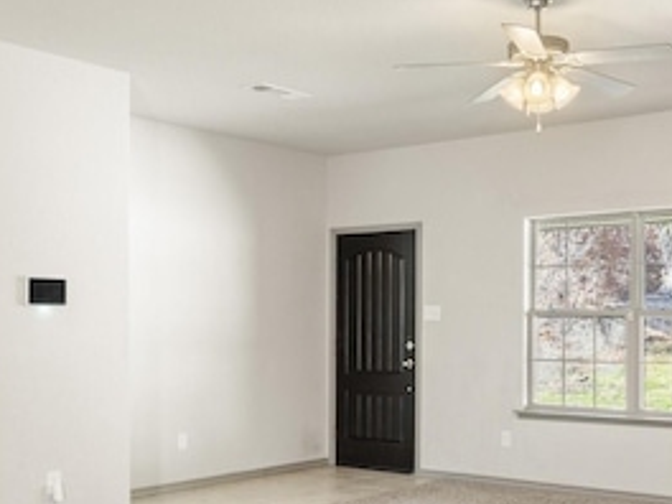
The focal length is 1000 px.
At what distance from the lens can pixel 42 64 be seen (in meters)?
5.70

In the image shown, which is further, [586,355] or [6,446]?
[586,355]

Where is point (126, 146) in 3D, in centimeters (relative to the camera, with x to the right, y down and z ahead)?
(-117, -59, 607)

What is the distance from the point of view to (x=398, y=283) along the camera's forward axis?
8.05 m

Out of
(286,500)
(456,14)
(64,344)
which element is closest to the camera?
(456,14)

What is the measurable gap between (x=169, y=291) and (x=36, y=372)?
1.92 m

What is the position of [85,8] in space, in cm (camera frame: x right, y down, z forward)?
(-111, -109, 489)

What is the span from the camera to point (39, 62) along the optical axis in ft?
18.7

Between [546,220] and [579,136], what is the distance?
662 millimetres

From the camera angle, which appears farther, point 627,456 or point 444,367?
point 444,367

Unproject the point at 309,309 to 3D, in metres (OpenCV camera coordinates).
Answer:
(-0.20, 0.48, 8.37)

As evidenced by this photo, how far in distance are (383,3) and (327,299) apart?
13.9ft

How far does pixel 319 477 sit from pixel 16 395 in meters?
2.93

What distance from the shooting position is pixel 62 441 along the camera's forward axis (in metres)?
5.63

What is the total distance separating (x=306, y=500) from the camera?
6.74m

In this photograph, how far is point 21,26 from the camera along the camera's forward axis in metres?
5.24

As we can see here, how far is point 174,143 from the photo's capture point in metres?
7.52

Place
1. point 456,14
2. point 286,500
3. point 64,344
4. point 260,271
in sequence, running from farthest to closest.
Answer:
1. point 260,271
2. point 286,500
3. point 64,344
4. point 456,14

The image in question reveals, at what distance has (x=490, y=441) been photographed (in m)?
7.33

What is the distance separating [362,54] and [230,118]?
202cm

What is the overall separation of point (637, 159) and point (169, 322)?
3.49 meters

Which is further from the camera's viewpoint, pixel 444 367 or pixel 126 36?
pixel 444 367

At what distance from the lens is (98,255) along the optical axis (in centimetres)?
585
